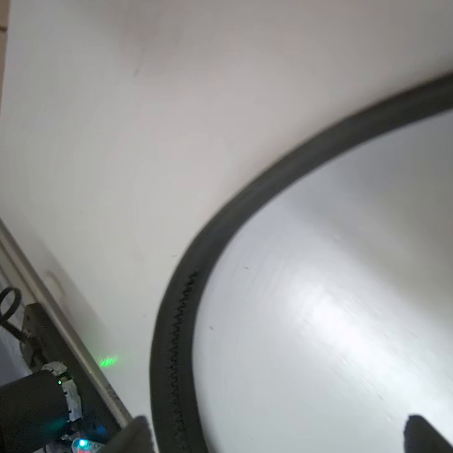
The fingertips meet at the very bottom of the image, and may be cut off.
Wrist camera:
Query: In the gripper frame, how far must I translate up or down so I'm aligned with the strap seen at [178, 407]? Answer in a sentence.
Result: The TCP, moving up or down in the gripper frame to center on the strap seen at [178, 407], needs to go 9.9 cm down.
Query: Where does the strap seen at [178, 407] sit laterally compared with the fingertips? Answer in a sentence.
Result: The lateral offset of the strap seen at [178, 407] from the gripper fingertips is 6.6 cm to the left.
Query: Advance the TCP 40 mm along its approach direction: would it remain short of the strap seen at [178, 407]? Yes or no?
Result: Yes
